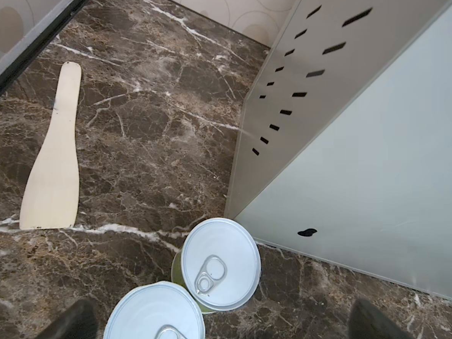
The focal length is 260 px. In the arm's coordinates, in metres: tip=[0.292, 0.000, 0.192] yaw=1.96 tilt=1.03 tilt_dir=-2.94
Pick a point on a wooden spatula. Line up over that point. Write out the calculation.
Wooden spatula: at (50, 201)
Spot straight below the gripper: (170, 324)
Offset right in the image ≈ -0.124 m
Offset up in the image ≈ 0.104 m
Image right, in the arm's axes = (cos(yaw), sin(yaw)) = (cos(1.96), sin(1.96)) = (-0.379, 0.925)
Image up, in the arm's axes = (-sin(yaw), cos(yaw)) = (-0.925, -0.379)
Move = offset right * image right + offset up * image up = -0.124 * (-0.379, 0.925) + 0.104 * (-0.925, -0.379) = (-0.049, -0.154) m
Goal = tip + move = (0.292, 0.000) + (-0.049, -0.154) = (0.243, -0.154) m
Distance to move = sqrt((-0.049)^2 + (-0.154)^2) = 0.162 m
Lined up before moving (within 0.02 m)? 0.162 >= 0.02, so no
